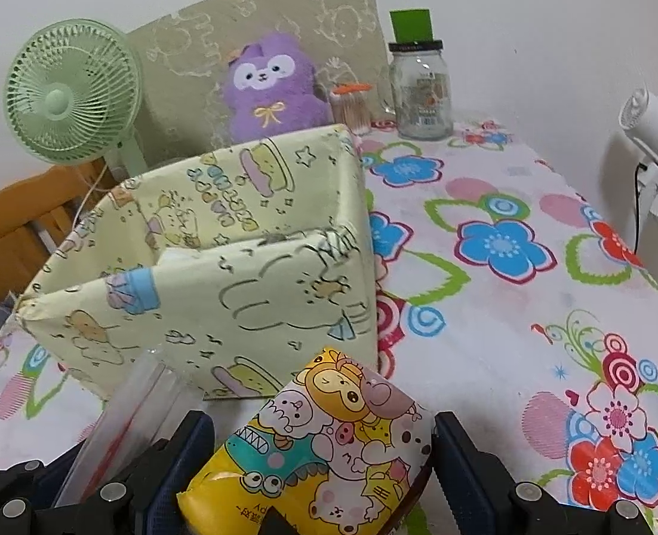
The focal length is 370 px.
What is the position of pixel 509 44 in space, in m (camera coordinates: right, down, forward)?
(0.304, -0.395, 0.493)

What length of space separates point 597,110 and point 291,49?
1.893ft

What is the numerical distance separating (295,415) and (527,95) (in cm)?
68.1

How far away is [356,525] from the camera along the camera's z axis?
7.6 centimetres

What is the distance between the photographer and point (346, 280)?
0.14m

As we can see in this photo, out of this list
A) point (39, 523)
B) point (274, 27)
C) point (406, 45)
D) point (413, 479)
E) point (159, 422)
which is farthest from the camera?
point (274, 27)

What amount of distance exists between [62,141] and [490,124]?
2.034 ft

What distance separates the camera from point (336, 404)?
0.336 feet

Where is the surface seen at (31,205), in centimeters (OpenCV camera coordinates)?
(-68.1, -17.6, 63.9)

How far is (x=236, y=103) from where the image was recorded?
49.1 cm

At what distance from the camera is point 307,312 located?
148 millimetres

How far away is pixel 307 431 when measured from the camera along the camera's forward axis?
0.09m

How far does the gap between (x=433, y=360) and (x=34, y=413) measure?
1.030ft

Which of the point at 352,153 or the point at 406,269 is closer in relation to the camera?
the point at 352,153

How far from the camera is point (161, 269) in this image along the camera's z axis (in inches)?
5.43

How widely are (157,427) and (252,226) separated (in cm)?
19.1

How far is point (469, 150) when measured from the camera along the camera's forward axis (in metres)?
0.43

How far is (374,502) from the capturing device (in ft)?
0.27

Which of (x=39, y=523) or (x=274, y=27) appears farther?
(x=274, y=27)

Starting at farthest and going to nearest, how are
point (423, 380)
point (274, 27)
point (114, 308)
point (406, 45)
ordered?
point (274, 27), point (406, 45), point (423, 380), point (114, 308)

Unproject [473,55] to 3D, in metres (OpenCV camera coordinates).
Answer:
(0.242, -0.369, 0.516)

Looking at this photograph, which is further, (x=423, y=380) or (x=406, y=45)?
(x=406, y=45)

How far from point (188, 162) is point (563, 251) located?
0.979 feet
